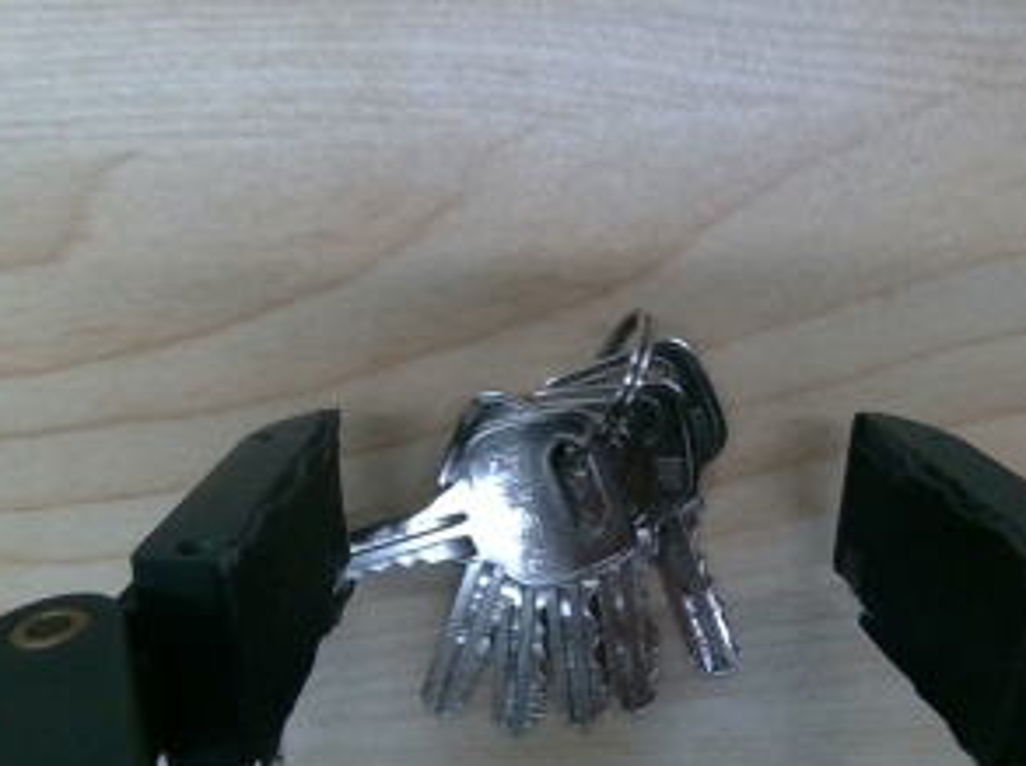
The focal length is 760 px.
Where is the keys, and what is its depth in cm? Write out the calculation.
Location: (572, 533)
Edges: (483, 393), (650, 697)
Apparent size = √((650 - 483)² + (697 - 393)²) = 347 px
True size ≈ 5.1 cm
Depth = focal length × true size / apparent size = 760 × 5.1 / 347 = 11.2 cm
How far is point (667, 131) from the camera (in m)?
0.098
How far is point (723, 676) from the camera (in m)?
0.115
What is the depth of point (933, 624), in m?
0.075
